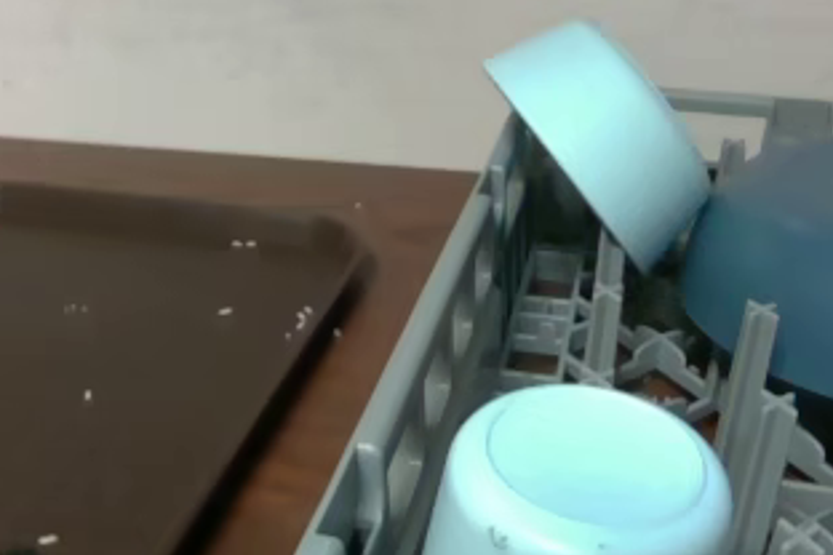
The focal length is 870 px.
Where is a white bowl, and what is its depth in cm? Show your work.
Pixel: (588, 102)
Edges: (537, 37), (684, 226)
Size in pixels = sqrt((684 - 537)^2 + (226 - 37)^2) = 239 px
True size ≈ 9.8 cm
Distance from the camera = focal length * true size / size in pixels = 870 * 9.8 / 239 = 35.7 cm
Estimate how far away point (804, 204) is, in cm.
32.8
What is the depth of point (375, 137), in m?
0.63
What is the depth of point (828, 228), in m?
0.31
